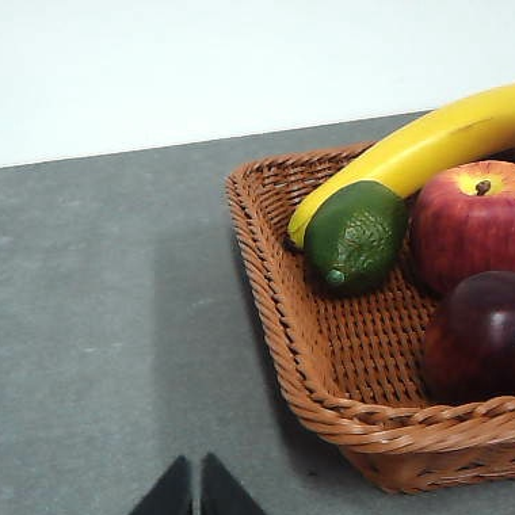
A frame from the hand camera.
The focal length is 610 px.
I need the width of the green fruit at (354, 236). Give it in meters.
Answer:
0.053 m
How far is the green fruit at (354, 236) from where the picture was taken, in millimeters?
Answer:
341 mm
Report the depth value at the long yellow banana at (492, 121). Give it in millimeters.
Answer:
375 mm
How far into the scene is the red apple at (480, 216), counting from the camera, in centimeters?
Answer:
31.0 cm
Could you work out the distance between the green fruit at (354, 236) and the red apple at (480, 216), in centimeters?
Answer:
6.3 cm
